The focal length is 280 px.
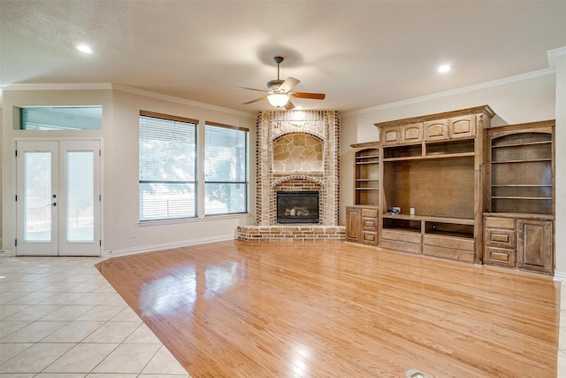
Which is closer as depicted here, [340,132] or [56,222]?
[56,222]

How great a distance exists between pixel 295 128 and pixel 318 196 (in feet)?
5.74

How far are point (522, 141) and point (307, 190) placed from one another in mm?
4194

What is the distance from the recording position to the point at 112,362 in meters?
2.07

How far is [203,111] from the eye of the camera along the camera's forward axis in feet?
21.1

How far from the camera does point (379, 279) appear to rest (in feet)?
12.8

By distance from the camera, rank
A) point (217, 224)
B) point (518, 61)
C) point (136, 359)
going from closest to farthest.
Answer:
point (136, 359), point (518, 61), point (217, 224)

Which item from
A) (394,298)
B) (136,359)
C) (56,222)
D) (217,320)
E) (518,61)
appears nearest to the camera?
(136,359)

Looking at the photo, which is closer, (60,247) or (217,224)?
(60,247)

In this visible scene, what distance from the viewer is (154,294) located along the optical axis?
337cm

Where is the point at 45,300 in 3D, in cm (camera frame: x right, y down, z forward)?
(-268, 126, 321)

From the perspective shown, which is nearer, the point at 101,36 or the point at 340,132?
the point at 101,36

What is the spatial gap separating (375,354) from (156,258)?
4.10 m

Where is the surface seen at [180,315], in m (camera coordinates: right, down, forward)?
(-1.01, 1.25, 2.81)

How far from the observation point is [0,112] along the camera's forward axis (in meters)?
5.75

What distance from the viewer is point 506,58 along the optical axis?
403 centimetres

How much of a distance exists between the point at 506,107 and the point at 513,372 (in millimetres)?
4483

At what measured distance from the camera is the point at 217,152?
675 cm

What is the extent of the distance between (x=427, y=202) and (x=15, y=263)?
7465mm

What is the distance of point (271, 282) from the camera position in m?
3.75

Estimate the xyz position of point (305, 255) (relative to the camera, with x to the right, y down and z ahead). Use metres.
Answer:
(0.42, 1.22, 5.25)

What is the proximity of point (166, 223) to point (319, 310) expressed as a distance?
407 cm

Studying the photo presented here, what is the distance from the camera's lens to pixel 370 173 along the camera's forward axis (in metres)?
6.70
